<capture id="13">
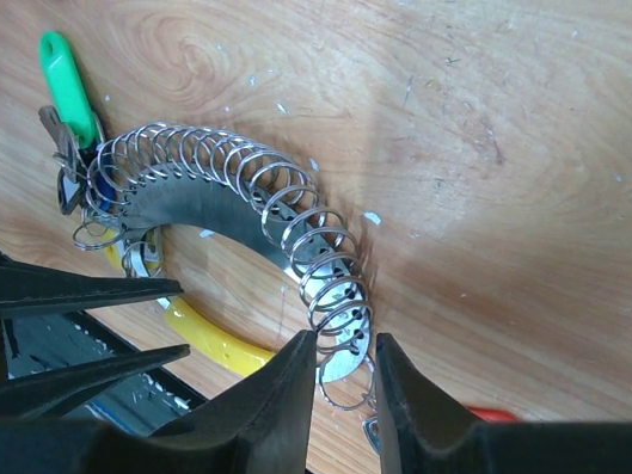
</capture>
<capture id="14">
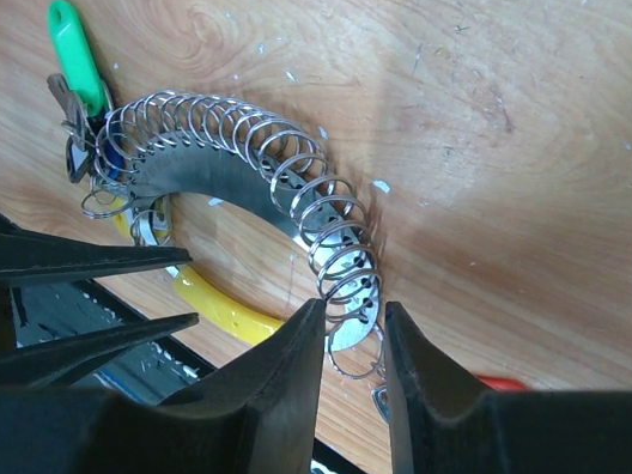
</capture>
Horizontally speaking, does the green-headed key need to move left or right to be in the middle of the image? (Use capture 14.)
right
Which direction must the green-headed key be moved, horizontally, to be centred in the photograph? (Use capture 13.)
right
